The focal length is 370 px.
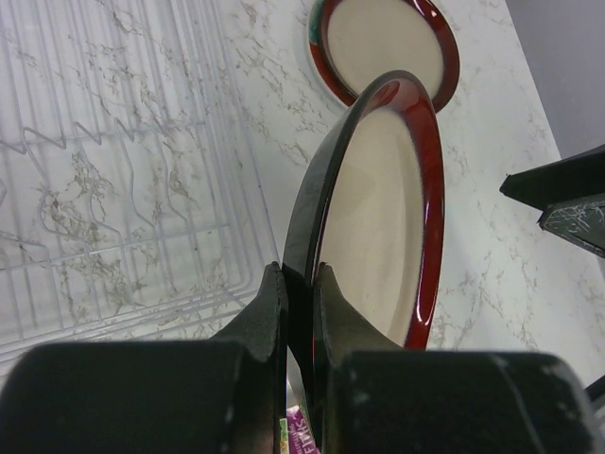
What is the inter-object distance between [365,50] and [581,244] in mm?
356

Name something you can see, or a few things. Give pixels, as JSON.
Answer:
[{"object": "clear dish rack", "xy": [123, 170]}]

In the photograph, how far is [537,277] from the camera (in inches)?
21.32

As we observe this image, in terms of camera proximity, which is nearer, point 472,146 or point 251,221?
point 251,221

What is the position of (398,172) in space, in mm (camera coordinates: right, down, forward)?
(56, -34, 230)

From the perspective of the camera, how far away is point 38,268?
33.6 centimetres

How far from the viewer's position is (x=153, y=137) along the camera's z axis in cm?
38.8

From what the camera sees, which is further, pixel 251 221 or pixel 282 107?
pixel 282 107

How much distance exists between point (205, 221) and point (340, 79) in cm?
22.7

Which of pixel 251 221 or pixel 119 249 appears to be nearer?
pixel 119 249

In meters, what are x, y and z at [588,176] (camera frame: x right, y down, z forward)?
(0.192, -0.036, 0.251)

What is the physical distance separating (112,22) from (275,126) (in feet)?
0.665

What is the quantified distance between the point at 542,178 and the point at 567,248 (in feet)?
1.314

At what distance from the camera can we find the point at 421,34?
0.487 m

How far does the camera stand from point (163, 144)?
390 mm

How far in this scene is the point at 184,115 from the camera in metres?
0.403

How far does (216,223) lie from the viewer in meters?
0.397

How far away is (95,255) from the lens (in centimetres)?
35.3
